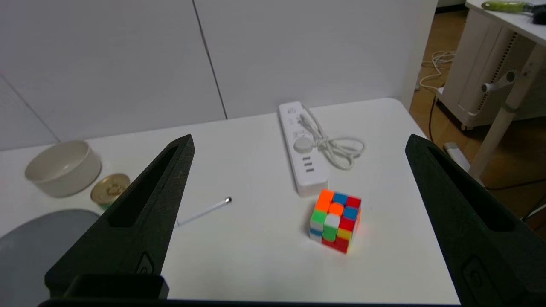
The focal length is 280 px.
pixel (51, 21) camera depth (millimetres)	456
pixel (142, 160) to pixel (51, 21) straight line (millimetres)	280
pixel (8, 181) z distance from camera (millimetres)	575
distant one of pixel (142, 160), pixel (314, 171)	pixel (142, 160)
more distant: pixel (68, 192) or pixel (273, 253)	pixel (68, 192)
